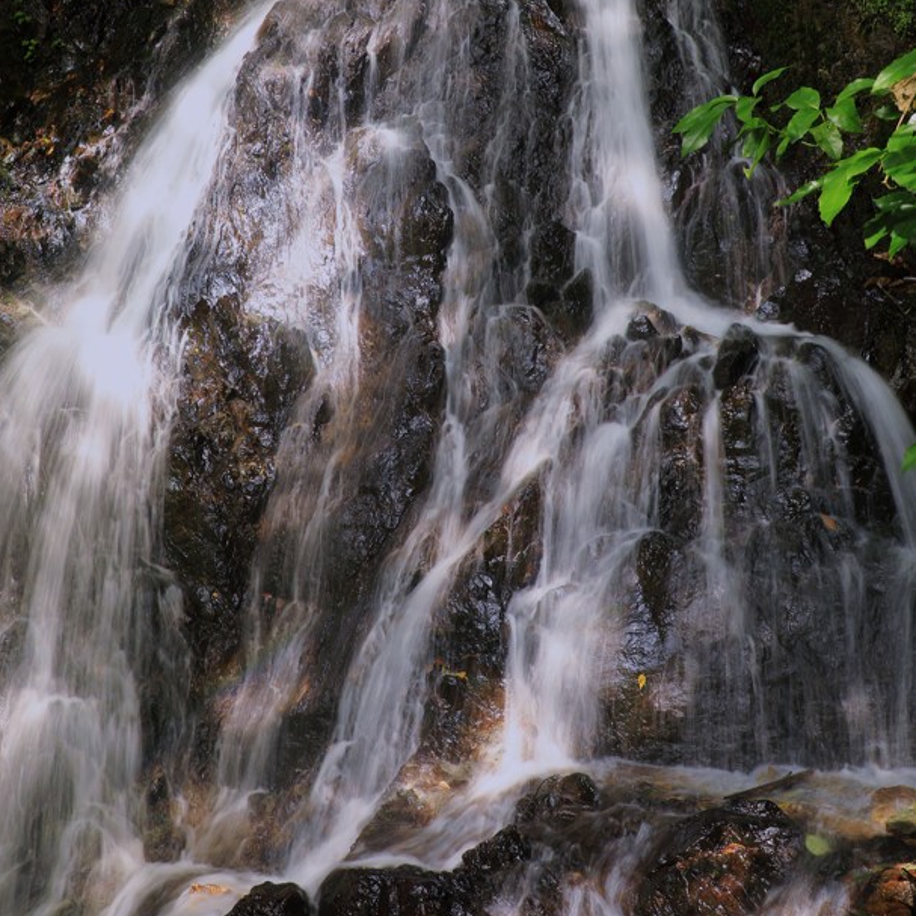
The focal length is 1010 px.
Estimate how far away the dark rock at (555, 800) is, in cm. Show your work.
Edge pixels: (515, 806), (598, 793)
Real span ~ 32.1 cm
Span in the image = sqrt((598 - 515)**2 + (806 - 793)**2) = 84 px
Distance from the camera = focal length * real span / span in the image = 1010 * 32.1 / 84 = 386.0 cm
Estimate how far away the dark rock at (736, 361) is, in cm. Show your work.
Edge pixels: (740, 324), (724, 390)
Real span ~ 32.6 cm
Span in the image = sqrt((740 - 724)**2 + (390 - 324)**2) = 68 px
Distance from the camera = focal length * real span / span in the image = 1010 * 32.6 / 68 = 484.2 cm
